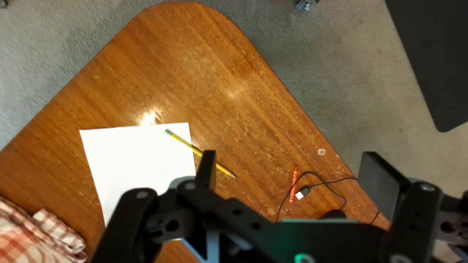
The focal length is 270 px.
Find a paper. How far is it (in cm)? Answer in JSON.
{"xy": [139, 161], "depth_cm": 55.1}
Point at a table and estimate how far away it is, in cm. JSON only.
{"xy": [204, 73], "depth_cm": 49.0}
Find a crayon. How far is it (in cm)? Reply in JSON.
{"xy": [294, 181], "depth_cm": 55.6}
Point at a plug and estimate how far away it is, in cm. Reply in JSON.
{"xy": [303, 193], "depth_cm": 55.8}
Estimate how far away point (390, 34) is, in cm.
116.9
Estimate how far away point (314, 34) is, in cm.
117.4
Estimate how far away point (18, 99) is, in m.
1.328
